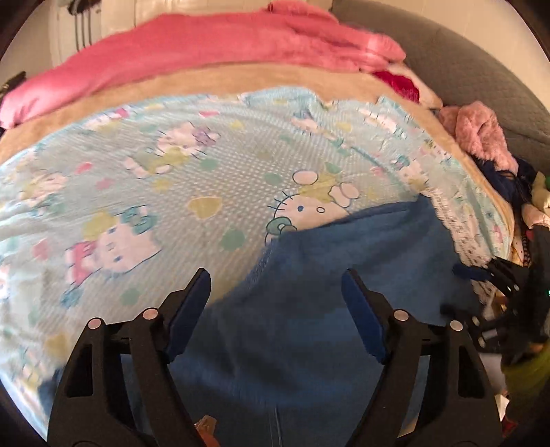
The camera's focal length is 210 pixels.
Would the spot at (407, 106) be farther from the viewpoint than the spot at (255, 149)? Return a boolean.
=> True
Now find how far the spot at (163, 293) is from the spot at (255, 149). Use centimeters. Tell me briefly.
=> About 20.3 centimetres apart.
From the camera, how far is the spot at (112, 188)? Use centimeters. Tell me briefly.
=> 19.5 centimetres.
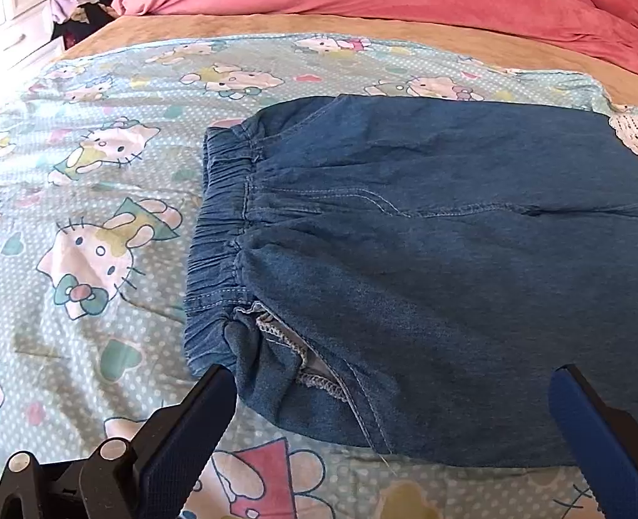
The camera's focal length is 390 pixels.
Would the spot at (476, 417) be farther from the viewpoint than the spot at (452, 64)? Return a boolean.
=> False
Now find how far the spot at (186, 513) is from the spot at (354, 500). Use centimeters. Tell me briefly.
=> About 8.0 centimetres apart.
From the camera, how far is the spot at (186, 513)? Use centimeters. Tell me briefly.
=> 14.6 centimetres.
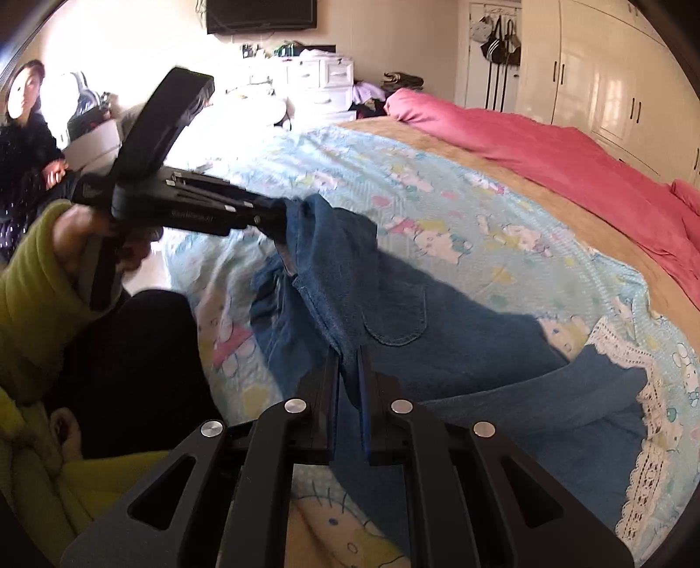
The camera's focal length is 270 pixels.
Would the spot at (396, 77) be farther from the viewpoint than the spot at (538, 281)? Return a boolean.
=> True
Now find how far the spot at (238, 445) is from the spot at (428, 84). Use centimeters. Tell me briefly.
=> About 327.8 centimetres apart.
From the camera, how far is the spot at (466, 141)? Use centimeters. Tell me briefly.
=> 64.8 centimetres.
